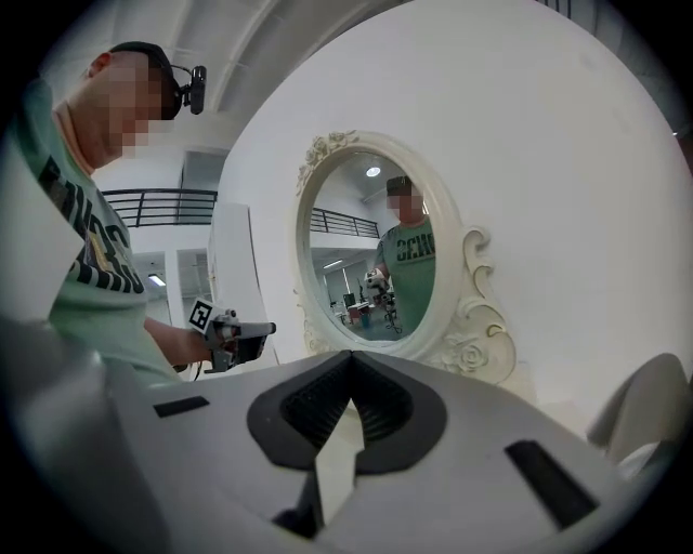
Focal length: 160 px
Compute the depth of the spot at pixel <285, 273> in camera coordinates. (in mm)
749 millimeters
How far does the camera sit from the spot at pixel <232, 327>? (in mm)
284 millimeters
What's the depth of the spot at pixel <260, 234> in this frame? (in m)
0.953 meters
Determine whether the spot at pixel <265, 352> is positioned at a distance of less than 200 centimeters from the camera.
yep
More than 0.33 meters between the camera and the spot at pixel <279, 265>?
yep
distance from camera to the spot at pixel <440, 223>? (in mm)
269 millimeters
